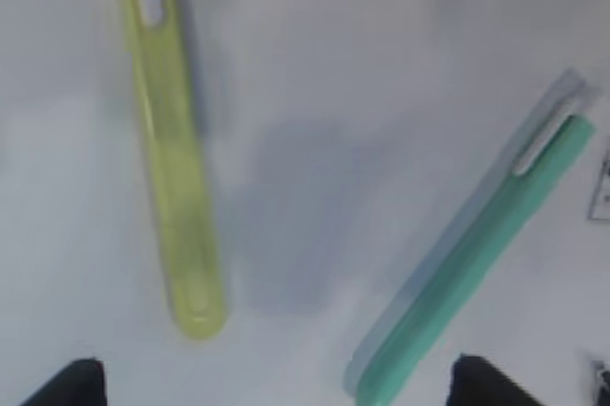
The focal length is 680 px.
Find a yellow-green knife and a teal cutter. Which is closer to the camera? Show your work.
Yellow-green knife: pixel (168, 154), depth ≈ 19.2 cm
Teal cutter: pixel (472, 264), depth ≈ 21.8 cm
Comparison: 19.2 < 21.8
Answer: yellow-green knife
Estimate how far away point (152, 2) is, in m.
0.179
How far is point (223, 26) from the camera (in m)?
0.194
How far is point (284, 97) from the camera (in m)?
0.202
